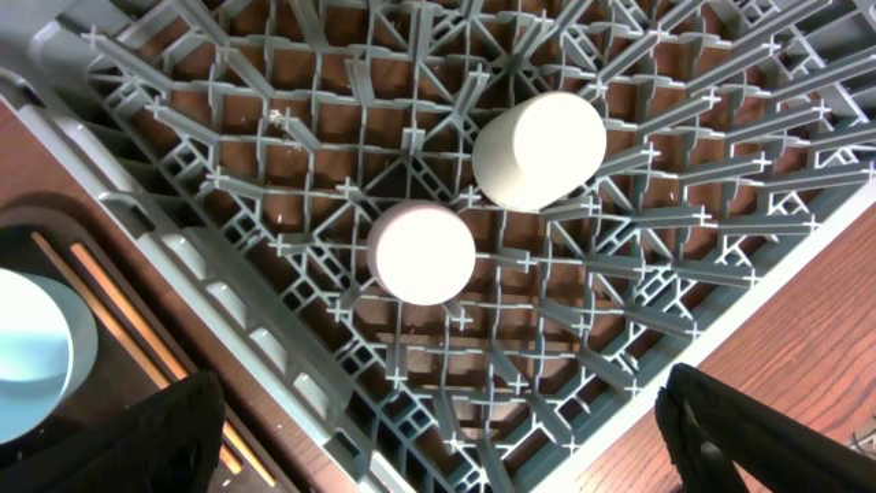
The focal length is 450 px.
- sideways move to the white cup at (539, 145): Right 6.0cm
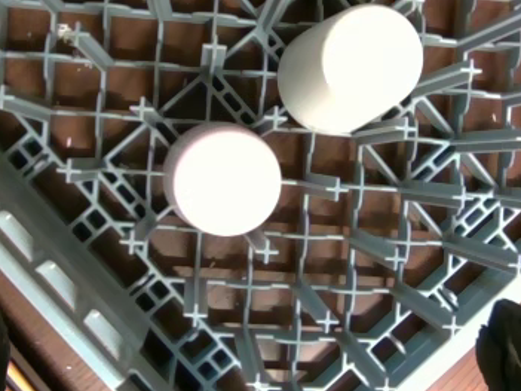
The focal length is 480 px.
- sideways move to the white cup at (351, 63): Right 6.0cm
